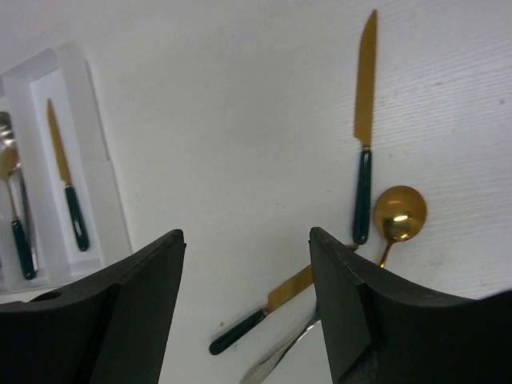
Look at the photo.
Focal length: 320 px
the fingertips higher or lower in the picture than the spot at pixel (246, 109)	Lower.
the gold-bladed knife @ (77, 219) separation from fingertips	0.318 m.
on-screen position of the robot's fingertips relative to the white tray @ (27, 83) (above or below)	Below.
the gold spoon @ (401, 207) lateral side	Right.
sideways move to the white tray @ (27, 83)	0.289 m left.
